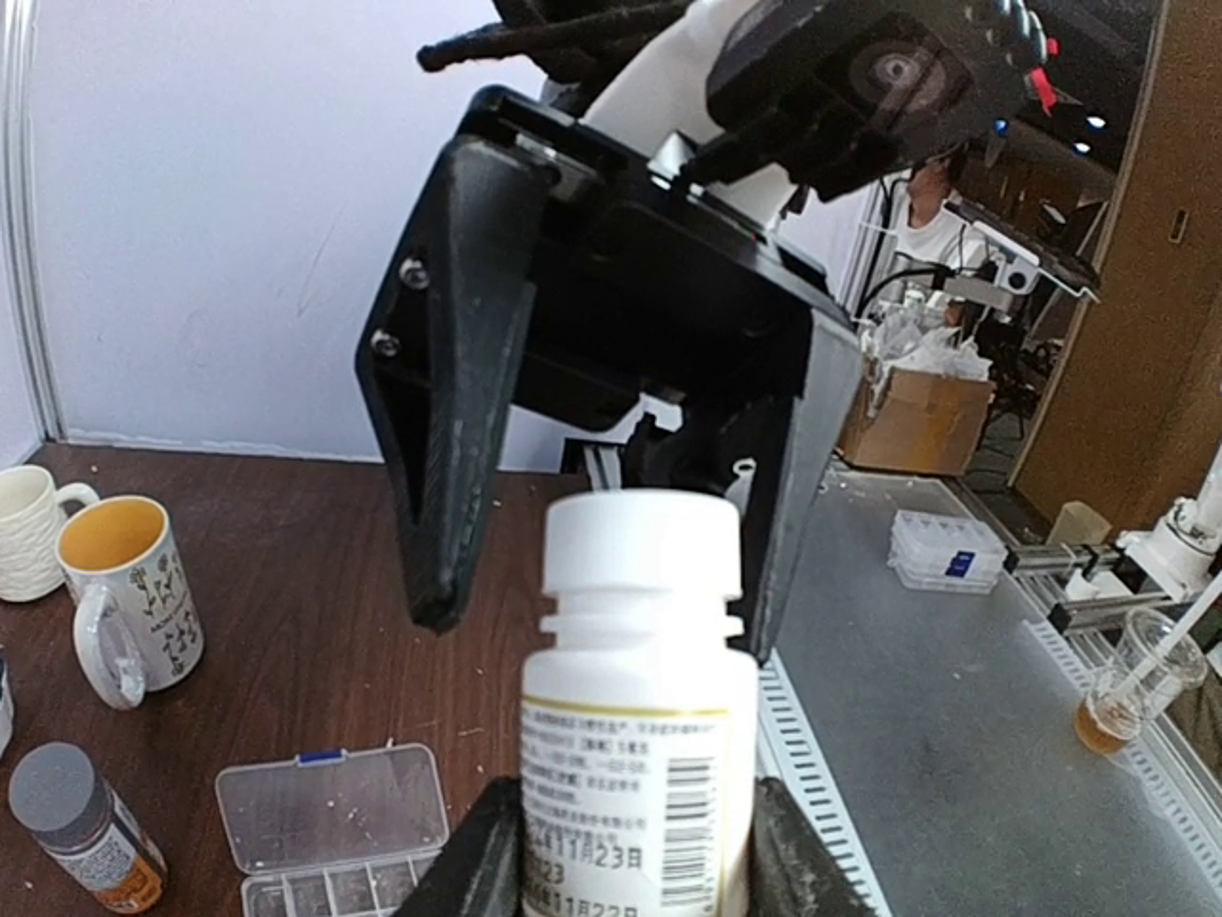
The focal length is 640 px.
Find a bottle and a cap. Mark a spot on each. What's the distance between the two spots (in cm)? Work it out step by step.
Bottle: at (638, 707), depth ≈ 7.3 cm
Cap: at (613, 539), depth ≈ 8.1 cm
Gap in the image plane ≈ 2.0 cm
Depth gap = 8.1 - 7.3 = 0.8 cm
Distance = √(gap in the image plane² + depth gap²) = √(2.0² + 0.8²) = 2.2 cm
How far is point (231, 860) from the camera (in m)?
0.29
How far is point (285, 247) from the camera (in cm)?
59.7
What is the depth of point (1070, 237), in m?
2.76
